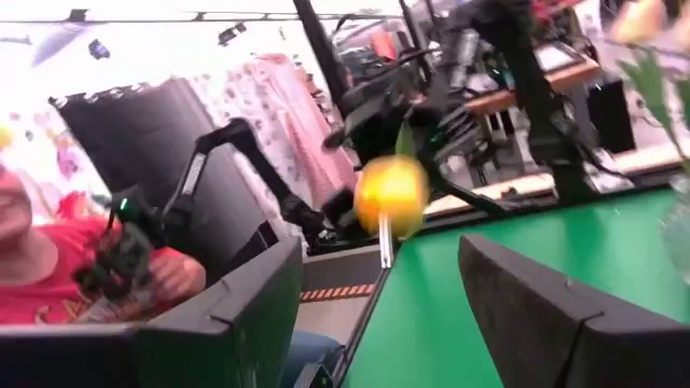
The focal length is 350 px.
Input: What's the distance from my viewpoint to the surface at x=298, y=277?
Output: 0.10 m
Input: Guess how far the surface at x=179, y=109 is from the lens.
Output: 2.35 m
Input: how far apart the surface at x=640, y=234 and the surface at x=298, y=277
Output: 0.62 m
